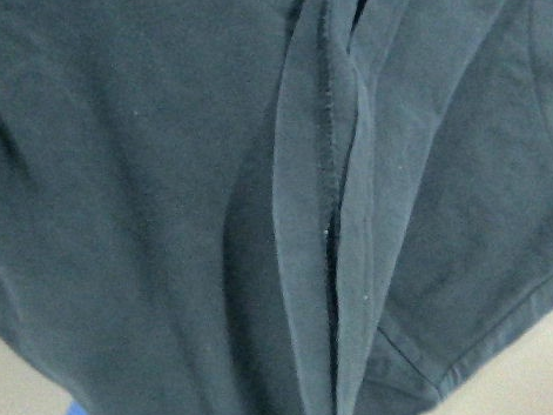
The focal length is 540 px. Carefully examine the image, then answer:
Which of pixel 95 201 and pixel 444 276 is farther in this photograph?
pixel 444 276

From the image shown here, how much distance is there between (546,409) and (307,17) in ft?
0.748

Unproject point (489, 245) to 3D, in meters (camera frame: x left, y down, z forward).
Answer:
(-0.107, 0.019, 0.273)

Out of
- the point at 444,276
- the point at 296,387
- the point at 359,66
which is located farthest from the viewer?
the point at 444,276

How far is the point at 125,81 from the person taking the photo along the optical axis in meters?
0.228

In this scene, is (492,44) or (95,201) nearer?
(95,201)

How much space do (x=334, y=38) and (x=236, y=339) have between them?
0.434 feet

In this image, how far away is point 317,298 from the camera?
19.9 cm

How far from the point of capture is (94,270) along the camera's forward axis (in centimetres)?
21.9

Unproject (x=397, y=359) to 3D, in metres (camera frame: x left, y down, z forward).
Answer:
(-0.057, 0.072, 0.253)

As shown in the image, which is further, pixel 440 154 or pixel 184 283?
pixel 440 154

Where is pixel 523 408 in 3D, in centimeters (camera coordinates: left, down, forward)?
(-12.6, 10.3, 27.2)

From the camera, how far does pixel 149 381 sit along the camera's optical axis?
0.214m

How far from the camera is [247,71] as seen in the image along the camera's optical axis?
237 millimetres

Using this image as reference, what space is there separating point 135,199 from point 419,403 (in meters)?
0.164

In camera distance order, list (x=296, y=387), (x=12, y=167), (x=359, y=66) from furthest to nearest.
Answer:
(x=359, y=66)
(x=12, y=167)
(x=296, y=387)

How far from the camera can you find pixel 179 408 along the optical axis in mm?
210

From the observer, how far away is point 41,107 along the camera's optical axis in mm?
220

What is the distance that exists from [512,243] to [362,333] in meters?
0.123

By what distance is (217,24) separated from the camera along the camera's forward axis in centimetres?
23.6

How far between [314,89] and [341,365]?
0.113 meters

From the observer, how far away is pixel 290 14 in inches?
9.44

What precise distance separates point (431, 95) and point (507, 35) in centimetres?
5.5
